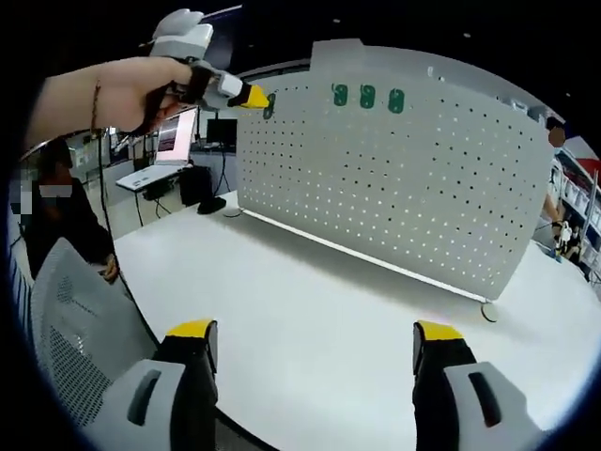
Please report the distance between the lens and the point at 291,375. -> The distance between the lens and the point at 291,375 is 18.4 centimetres.
What is the distance between the point at 409,235 and the point at 291,375, measured point to point? -> A straight line from the point at 409,235 to the point at 291,375 would be 30.0 centimetres long.
Tell me the distance from the viewpoint to the point at 219,315. -> Seen from the camera, the point at 219,315 lies at a depth of 24.7 centimetres.
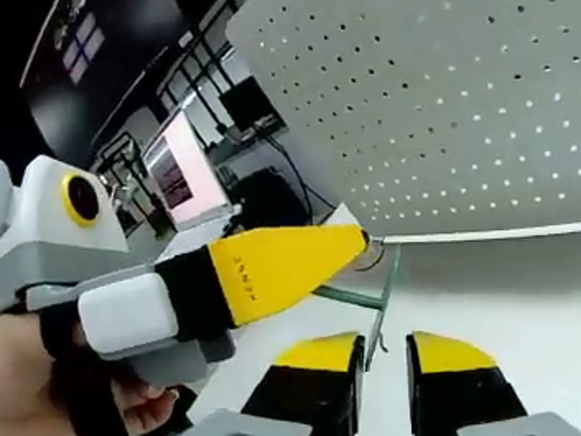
Please report the distance between the lens and the point at 134,153. -> The distance between the lens and the point at 134,153 is 378.1 centimetres.
What is the distance between the point at 270,119 and the point at 547,216, measured point to point? -> A straight line from the point at 270,119 to the point at 547,216 would be 277.9 centimetres long.
Tell me the distance from the viewpoint to the point at 415,81. -> Seen from the camera, the point at 415,81 lies at a depth of 28.0 centimetres.
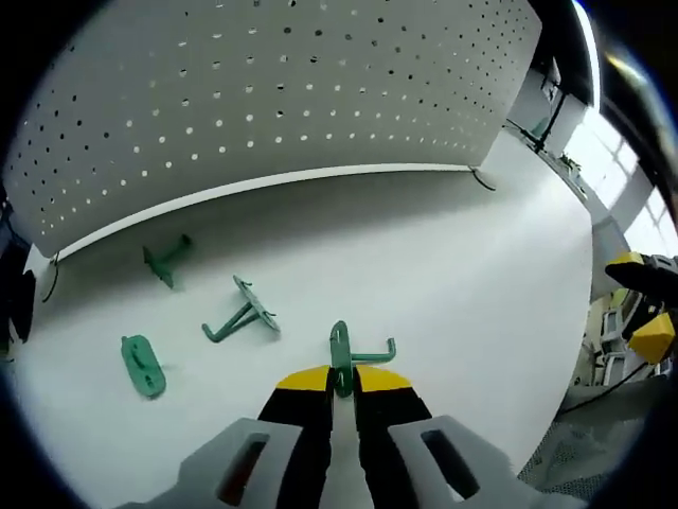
Please report the distance between the lens and the point at 457,382. -> The distance between the lens and the point at 457,382 is 13.0 centimetres.
What is the distance between the point at 457,382 and the point at 513,283, measured point to point? -> A straight line from the point at 457,382 to the point at 513,283 would be 14.2 centimetres long.
Tell me the distance from the viewpoint to the point at 471,171. -> Seen from the camera, the point at 471,171 lies at a depth of 34.0 centimetres.
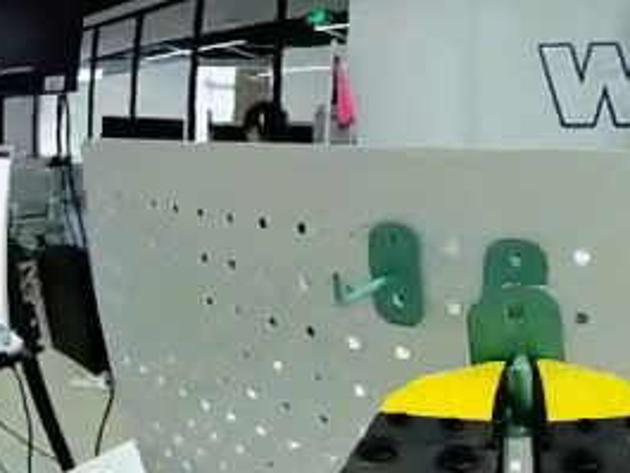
Please report the distance between the lens and the point at 388,112. -> The distance between the lens and the point at 388,112 is 278.1 centimetres.
What is the distance between the point at 150,53 and the point at 108,67, measured point to point? -> A straight line from the point at 150,53 to the point at 108,67 would be 78.4 centimetres long.
Tell me the distance from the viewpoint to the point at 269,307. -> Seen from the camera, the point at 269,307 lies at a depth of 26.5 centimetres.
